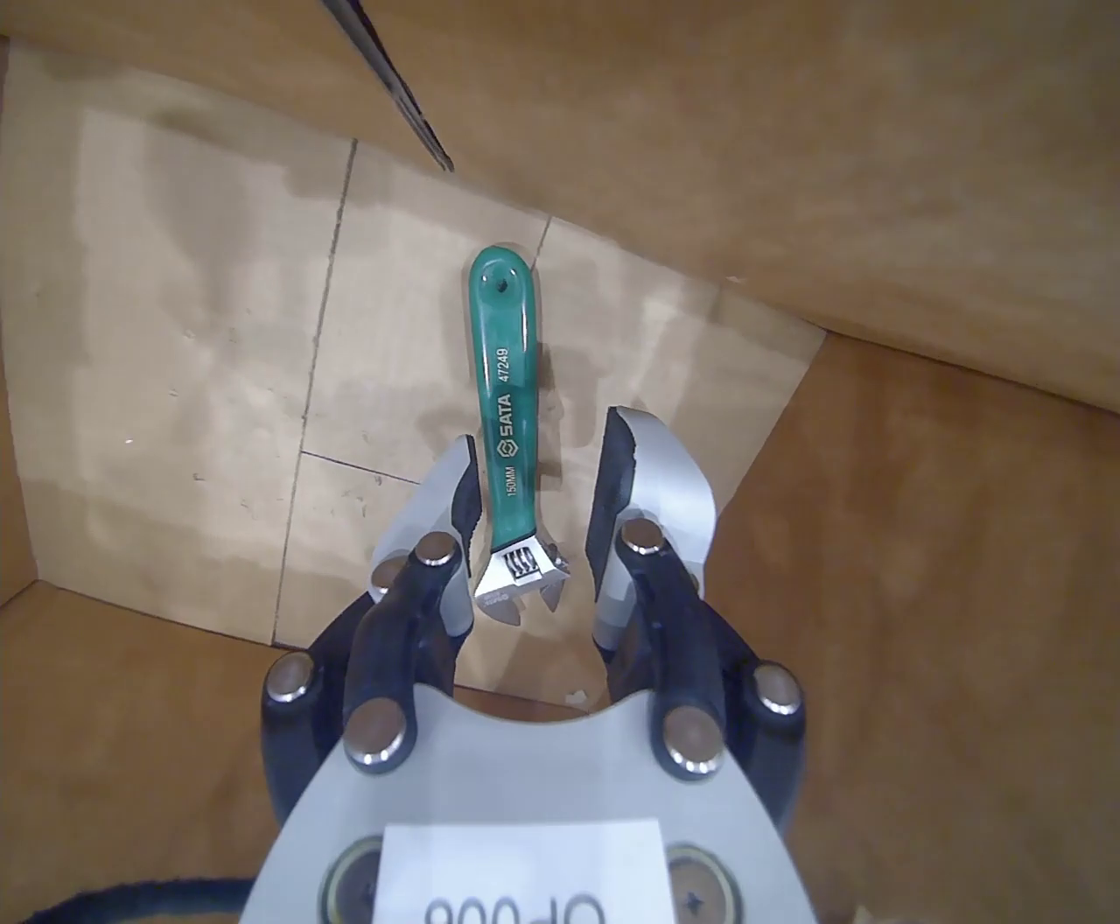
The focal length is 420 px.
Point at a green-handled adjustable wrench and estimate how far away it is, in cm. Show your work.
Pixel: (527, 563)
Edge pixels: (514, 252), (521, 595)
Span in pixels = sqrt((521 - 514)**2 + (595 - 252)**2) = 343 px
Physical span ~ 13.4 cm
Depth = focal length * physical span / span in pixels = 420 * 13.4 / 343 = 16.4 cm
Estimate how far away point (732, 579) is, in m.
0.167
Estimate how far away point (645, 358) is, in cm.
15.3
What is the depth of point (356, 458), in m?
0.165
